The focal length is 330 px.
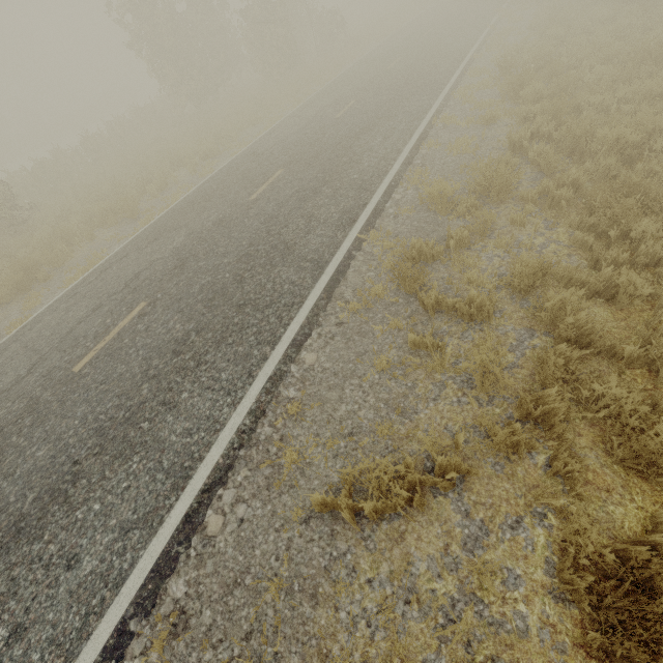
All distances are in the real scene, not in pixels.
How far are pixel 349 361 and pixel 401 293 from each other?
149cm

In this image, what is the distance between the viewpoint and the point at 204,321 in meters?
5.84

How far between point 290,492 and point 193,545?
1.15m

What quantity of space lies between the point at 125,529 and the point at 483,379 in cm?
431

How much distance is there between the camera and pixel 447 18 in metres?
20.5

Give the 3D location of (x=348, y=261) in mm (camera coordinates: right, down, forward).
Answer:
(319, -1304, 6184)

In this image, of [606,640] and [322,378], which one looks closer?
[606,640]

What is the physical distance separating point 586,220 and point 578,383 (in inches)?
124

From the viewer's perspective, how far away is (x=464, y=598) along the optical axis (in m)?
2.70

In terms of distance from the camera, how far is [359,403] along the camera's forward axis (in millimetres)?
4172

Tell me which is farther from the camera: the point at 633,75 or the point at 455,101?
the point at 455,101

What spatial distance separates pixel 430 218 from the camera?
6.56m

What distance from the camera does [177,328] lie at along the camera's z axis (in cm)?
588

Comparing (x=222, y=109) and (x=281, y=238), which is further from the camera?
(x=222, y=109)

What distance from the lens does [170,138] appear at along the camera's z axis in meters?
18.5

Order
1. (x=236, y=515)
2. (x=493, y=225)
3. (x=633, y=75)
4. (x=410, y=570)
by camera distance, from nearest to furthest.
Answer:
(x=410, y=570), (x=236, y=515), (x=493, y=225), (x=633, y=75)

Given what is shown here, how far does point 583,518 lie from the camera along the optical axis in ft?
8.23

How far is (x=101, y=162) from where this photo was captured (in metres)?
20.0

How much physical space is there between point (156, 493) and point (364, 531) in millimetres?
2456

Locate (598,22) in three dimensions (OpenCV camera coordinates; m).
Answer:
(9.50, -11.01, 11.80)

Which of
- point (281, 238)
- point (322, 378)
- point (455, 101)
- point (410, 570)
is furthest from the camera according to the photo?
point (455, 101)

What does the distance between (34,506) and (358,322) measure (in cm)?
484

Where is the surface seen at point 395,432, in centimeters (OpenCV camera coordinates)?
(71, 113, 371)
